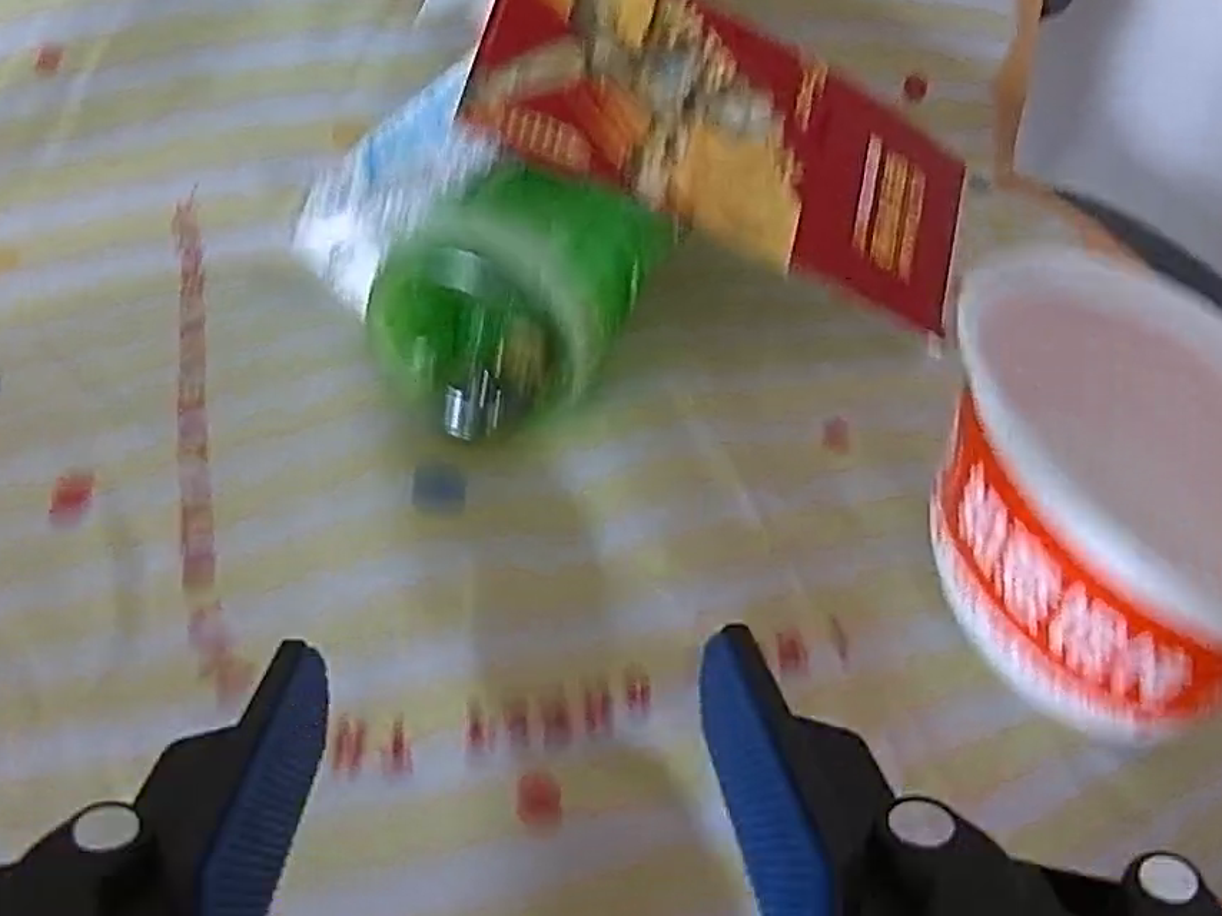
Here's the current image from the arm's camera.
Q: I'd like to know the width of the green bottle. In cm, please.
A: It measures about 6.4 cm.
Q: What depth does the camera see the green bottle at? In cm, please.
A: I'd estimate 23.6 cm.
